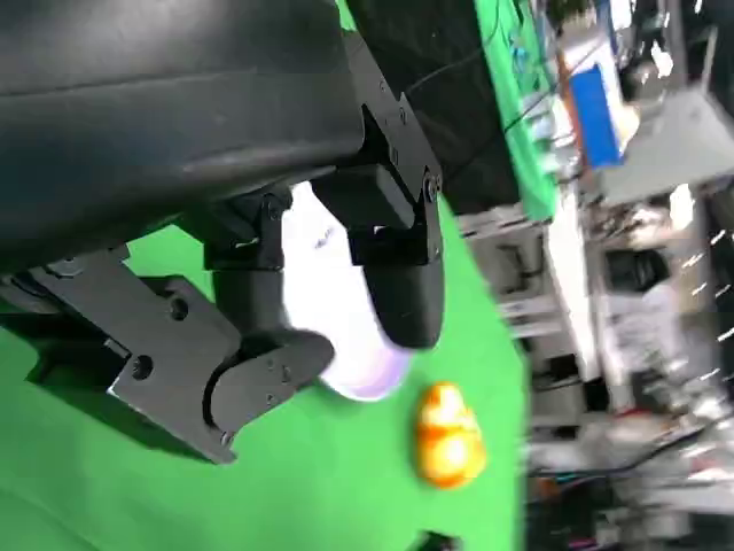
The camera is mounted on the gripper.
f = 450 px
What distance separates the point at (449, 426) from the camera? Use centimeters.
I'd estimate 44.3 centimeters.

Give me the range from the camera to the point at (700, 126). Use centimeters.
It's about 138.9 centimeters away.

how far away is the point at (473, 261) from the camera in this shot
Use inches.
The depth is 29.2 inches.

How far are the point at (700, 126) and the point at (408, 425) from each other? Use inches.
roughly 58.9 inches

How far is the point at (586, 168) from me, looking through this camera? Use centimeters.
Around 113.2 centimeters.

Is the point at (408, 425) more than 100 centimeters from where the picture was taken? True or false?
False

